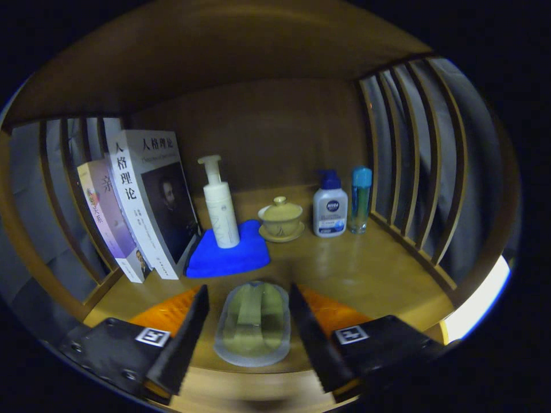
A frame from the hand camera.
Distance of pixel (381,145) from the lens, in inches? Roughly 12.4 inches.
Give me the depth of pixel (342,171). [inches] I'd say 14.8 inches.
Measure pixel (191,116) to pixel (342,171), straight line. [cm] The distance is about 34.0 centimeters.
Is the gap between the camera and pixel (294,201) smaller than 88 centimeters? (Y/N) Y.
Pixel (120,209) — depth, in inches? 8.4 inches or so.
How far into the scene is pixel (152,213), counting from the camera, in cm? It's 22.2 centimeters away.
